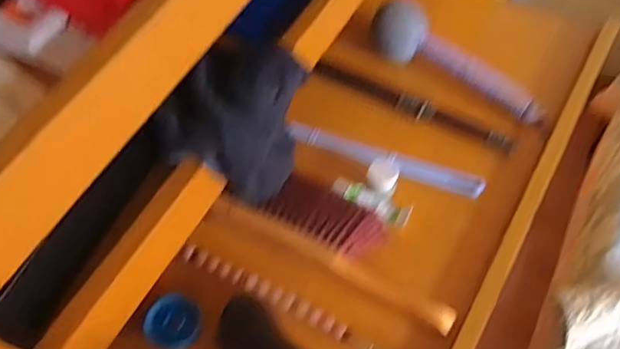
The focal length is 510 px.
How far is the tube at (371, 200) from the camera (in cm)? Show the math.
Edge pixels: (333, 182), (407, 220)
Physical size ~ 10.0 cm
Apparent size = sqrt((407 - 333)**2 + (220 - 182)**2) = 83 px
Depth = focal length * physical size / apparent size = 510 * 10.0 / 83 = 61.4 cm
